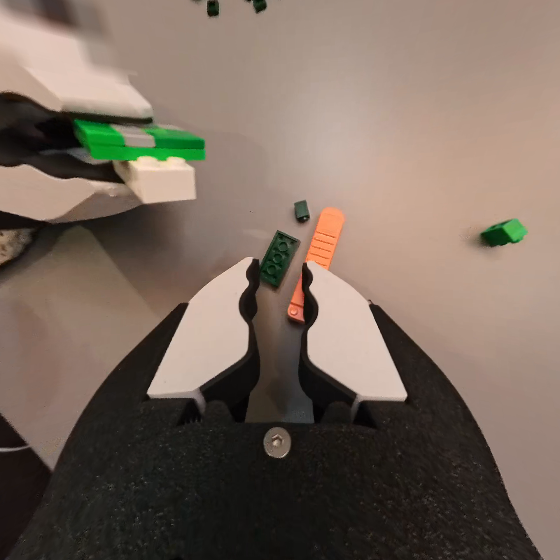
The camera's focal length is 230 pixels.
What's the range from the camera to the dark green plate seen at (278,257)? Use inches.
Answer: 6.0 inches
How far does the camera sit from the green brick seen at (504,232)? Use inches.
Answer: 4.8 inches
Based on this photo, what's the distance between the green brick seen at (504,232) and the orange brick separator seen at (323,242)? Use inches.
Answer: 3.7 inches
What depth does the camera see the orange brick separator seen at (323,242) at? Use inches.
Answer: 5.7 inches
